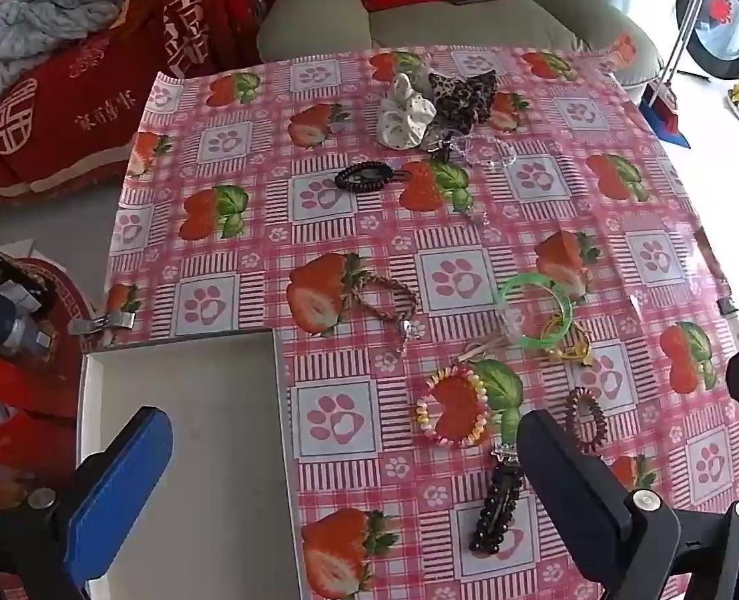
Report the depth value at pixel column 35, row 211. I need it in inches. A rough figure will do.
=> 45 inches
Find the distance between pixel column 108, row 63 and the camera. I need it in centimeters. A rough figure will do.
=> 84 centimeters
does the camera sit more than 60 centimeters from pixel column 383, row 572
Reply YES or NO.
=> NO
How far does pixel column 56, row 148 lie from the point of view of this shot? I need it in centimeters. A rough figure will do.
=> 97 centimeters
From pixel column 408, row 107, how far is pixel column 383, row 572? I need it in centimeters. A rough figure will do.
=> 49 centimeters
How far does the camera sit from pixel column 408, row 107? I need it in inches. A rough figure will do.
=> 18 inches
